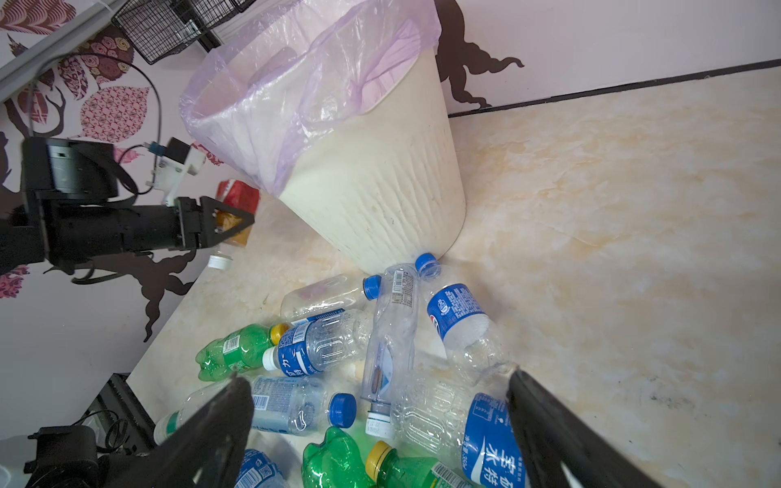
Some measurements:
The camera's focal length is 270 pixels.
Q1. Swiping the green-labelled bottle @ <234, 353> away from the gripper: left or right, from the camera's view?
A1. left

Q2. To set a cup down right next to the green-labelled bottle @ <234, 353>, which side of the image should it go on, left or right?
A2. left

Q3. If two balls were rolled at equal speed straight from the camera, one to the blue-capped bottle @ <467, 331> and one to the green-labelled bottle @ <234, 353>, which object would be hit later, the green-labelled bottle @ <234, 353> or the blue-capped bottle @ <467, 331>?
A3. the green-labelled bottle

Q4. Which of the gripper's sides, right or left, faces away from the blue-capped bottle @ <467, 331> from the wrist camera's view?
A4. left

